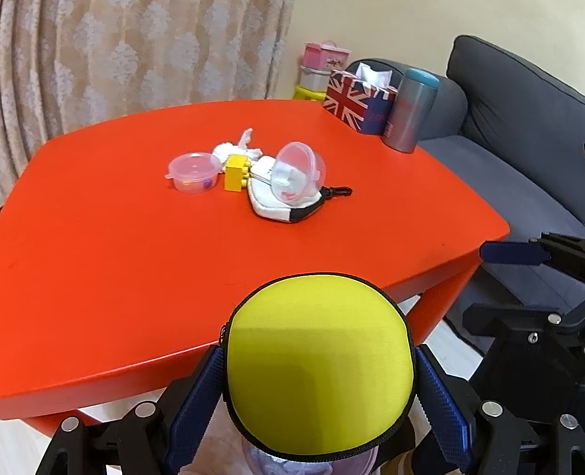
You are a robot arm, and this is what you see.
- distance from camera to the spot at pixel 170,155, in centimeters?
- 37 centimeters
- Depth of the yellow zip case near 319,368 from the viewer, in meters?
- 0.09 meters
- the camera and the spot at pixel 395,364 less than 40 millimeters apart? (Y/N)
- N
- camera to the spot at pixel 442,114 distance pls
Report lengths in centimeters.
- 80 centimeters
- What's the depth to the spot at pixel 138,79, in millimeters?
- 932 millimeters
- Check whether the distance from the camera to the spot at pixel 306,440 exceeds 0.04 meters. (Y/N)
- Y
